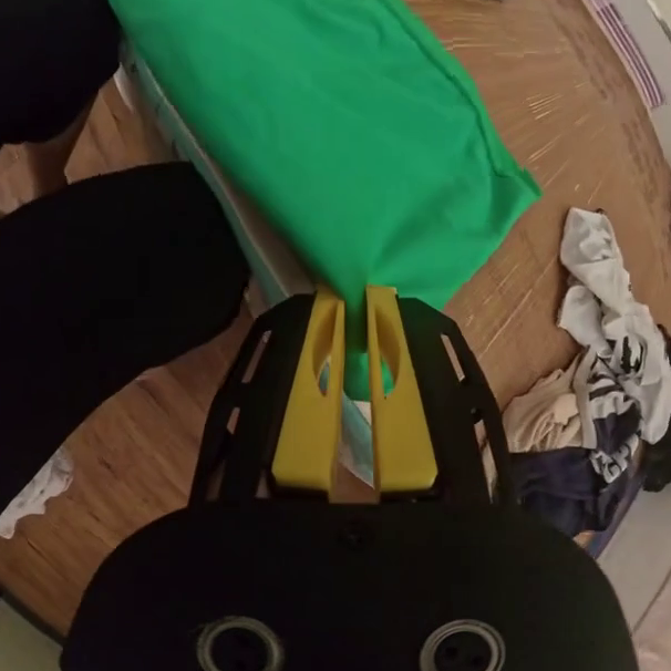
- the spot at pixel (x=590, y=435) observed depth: 12.5 inches
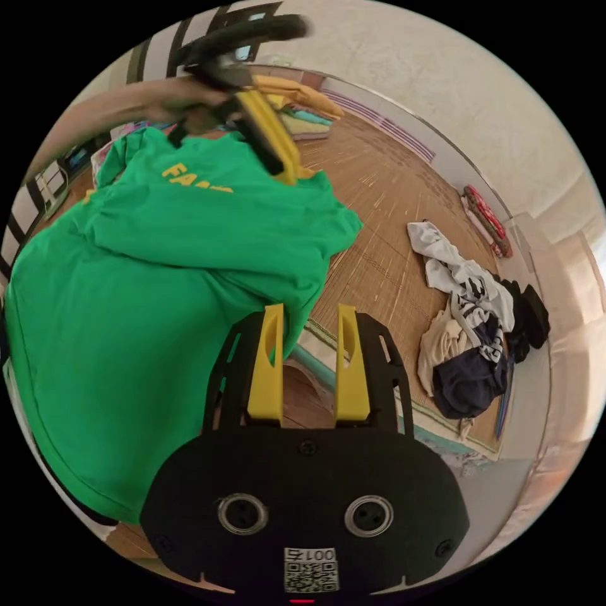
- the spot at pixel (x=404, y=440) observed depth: 1.7 inches
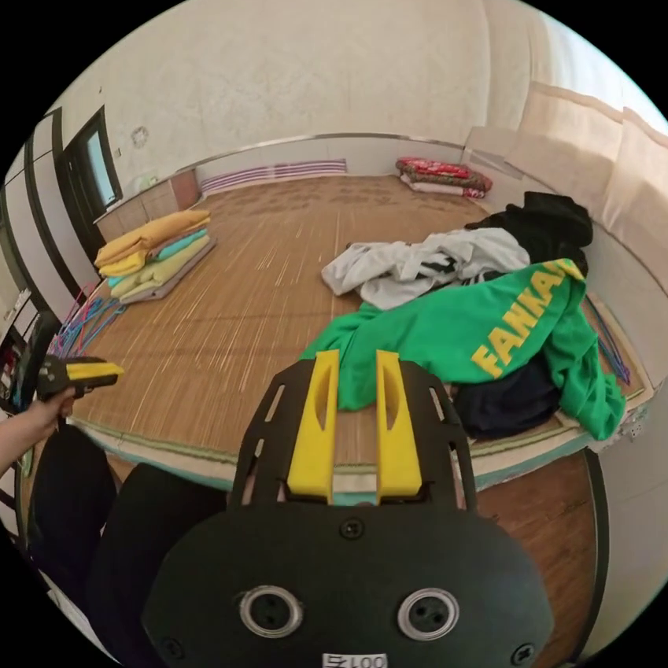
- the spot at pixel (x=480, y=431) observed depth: 9.1 inches
